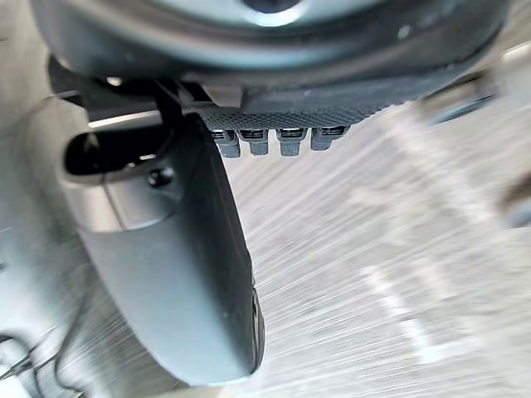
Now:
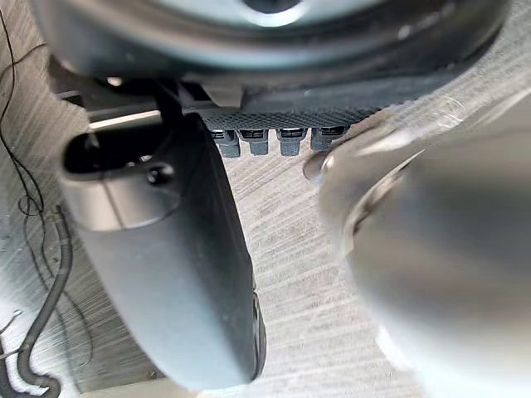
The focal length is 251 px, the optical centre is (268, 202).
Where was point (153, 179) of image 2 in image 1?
on the gripper
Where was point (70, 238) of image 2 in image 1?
hidden
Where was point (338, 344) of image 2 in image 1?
[340, 348]
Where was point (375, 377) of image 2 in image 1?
[380, 382]
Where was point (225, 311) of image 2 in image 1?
on the gripper
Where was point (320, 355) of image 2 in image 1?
[324, 360]
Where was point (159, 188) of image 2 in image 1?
on the gripper
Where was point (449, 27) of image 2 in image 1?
on the gripper
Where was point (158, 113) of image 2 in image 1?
on the gripper
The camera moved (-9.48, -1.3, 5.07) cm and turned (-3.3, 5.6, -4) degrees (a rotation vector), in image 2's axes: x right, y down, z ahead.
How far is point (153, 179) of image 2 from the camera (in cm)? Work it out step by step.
Same point in image 1: it moves with the camera, so can't triangulate
Estimated depth: about 4.6 cm
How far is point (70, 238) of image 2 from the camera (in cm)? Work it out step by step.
Same point in image 1: hidden, so can't triangulate
Estimated depth: about 101.2 cm
